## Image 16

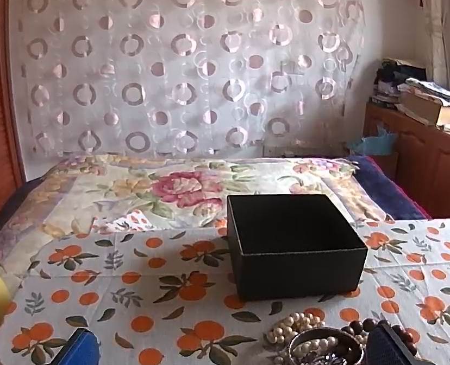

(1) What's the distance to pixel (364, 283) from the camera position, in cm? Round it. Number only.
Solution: 34
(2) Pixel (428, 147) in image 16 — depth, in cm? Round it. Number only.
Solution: 165
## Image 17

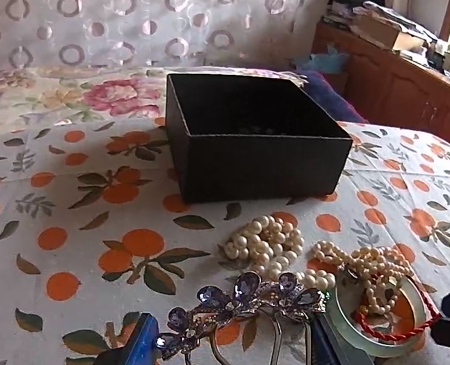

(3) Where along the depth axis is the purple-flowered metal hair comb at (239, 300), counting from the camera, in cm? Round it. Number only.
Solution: 12
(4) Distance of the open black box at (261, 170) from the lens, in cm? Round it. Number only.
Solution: 24
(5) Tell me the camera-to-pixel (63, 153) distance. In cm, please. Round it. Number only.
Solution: 28
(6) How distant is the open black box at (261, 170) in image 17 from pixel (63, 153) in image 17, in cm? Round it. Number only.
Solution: 18
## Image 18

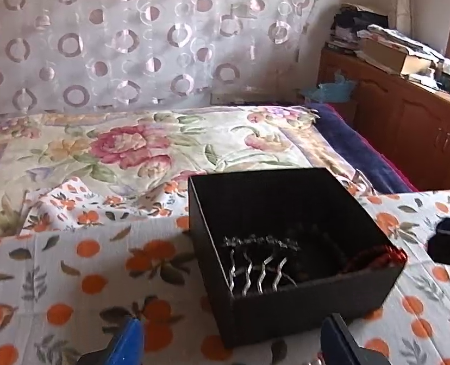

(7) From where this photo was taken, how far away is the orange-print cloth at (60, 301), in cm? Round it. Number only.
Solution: 22
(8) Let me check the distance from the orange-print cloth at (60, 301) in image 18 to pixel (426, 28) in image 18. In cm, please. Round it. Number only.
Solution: 231
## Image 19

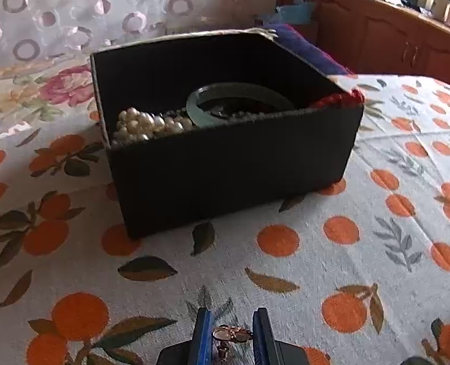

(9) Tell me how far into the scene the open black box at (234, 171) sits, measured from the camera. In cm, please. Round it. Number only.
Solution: 16
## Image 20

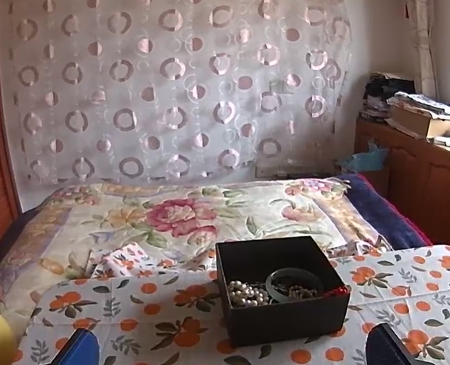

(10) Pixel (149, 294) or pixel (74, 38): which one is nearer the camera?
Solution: pixel (149, 294)
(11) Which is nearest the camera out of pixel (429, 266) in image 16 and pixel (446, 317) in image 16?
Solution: pixel (446, 317) in image 16
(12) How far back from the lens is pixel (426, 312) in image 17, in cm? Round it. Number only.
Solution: 19
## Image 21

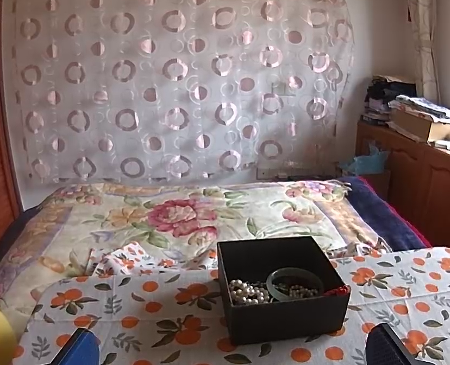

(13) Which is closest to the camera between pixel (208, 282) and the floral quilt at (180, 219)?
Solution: pixel (208, 282)
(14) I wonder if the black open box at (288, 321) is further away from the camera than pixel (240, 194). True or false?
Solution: False
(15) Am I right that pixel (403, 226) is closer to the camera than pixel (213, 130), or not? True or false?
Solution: True
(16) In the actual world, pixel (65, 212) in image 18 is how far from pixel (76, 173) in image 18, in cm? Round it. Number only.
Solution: 29
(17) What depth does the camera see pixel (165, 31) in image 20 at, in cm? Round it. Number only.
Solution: 196
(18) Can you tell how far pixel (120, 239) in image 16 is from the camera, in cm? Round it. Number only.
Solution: 41
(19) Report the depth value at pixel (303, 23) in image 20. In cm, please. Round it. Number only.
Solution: 205
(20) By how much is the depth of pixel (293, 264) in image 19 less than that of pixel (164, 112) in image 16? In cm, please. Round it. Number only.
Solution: 198
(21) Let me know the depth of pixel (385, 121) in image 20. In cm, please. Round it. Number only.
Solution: 208
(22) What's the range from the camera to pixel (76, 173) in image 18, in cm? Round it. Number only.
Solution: 91
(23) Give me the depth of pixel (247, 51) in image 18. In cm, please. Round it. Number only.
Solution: 202
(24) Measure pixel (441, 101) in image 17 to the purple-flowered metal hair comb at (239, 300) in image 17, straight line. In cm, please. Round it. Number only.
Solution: 159
